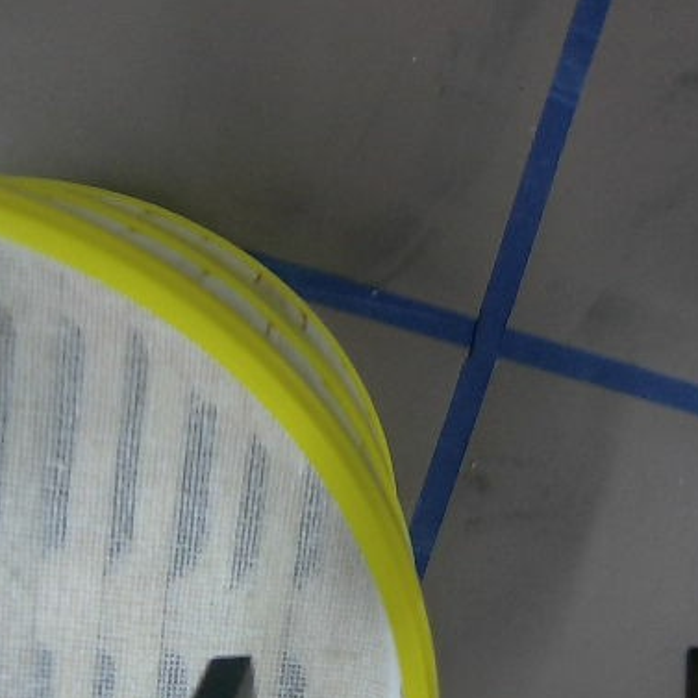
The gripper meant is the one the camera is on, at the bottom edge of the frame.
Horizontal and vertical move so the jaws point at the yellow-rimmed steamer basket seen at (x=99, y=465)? 0.077 m left and 0.036 m up to line up with the yellow-rimmed steamer basket.
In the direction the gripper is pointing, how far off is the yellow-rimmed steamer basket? 0.027 m or so.
